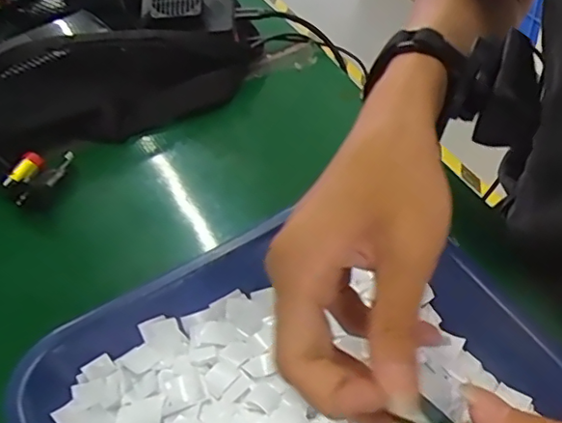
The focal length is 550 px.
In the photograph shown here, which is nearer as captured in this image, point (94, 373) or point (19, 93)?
point (94, 373)

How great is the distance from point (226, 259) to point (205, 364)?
0.062 m

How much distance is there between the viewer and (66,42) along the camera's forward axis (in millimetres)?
453

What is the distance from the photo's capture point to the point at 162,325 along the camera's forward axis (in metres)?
0.329

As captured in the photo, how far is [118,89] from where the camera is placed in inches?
18.36

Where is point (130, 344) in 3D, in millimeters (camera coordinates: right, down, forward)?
(-85, 77, 329)

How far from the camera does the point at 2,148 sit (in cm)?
44.0

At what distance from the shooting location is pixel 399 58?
0.902ft

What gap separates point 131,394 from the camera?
1.019 feet

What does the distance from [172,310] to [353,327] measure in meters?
0.123

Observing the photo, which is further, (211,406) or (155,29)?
(155,29)

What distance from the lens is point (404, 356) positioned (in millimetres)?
200

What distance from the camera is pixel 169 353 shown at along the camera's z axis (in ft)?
1.079

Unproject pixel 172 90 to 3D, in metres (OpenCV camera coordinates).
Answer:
(-0.088, -0.100, 0.478)

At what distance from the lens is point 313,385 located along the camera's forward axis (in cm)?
20.6

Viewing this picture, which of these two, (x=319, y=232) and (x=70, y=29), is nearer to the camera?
(x=319, y=232)

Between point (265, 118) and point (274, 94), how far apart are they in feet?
0.078

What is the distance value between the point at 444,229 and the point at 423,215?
0.036ft

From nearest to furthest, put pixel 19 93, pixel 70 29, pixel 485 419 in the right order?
pixel 485 419
pixel 19 93
pixel 70 29

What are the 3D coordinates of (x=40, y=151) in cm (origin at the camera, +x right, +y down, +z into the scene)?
(-18.4, -4.6, 46.1)

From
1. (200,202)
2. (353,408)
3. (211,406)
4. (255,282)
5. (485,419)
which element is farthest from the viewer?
(200,202)

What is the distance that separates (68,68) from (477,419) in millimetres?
408

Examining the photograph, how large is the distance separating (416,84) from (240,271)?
0.159 metres
